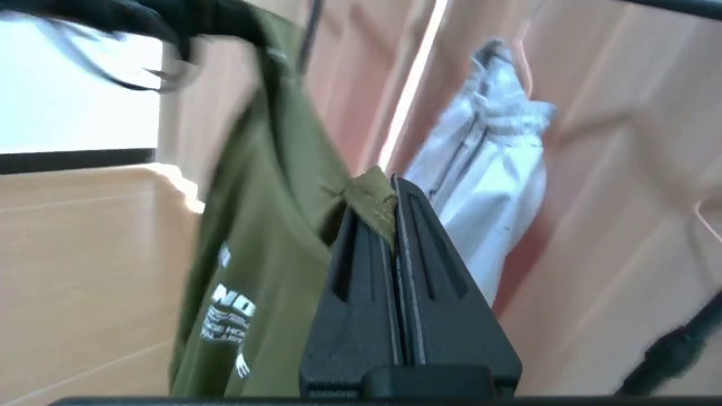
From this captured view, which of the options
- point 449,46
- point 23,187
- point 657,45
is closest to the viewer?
point 657,45

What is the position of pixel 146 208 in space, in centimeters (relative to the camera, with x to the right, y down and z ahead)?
(-90.3, 1.3, 155.7)

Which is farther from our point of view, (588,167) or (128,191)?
(128,191)

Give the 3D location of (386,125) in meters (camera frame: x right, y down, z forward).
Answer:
(0.057, -0.163, 0.761)

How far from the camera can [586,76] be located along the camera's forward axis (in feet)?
1.66

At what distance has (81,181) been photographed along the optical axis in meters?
1.62

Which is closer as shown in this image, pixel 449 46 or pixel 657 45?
pixel 657 45

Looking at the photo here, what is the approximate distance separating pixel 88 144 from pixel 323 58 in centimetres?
147.1

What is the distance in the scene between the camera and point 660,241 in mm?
487

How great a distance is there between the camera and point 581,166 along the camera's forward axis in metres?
0.54

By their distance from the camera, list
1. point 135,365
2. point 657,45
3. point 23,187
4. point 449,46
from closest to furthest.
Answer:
point 657,45 < point 449,46 < point 135,365 < point 23,187

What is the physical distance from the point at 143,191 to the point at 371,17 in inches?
55.92

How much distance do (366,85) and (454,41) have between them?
188 mm

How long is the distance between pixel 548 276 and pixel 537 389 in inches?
9.14

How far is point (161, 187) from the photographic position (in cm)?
162.3

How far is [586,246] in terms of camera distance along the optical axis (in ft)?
1.81

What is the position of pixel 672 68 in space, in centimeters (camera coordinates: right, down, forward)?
(38.6, -16.8, 44.8)

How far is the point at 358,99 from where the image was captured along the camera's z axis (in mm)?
754

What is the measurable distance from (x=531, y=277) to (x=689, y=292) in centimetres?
20.2

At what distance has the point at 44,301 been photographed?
42.78 inches

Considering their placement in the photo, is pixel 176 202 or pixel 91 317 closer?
pixel 91 317

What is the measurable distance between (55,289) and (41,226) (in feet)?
1.17

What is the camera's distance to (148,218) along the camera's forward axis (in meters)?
1.50
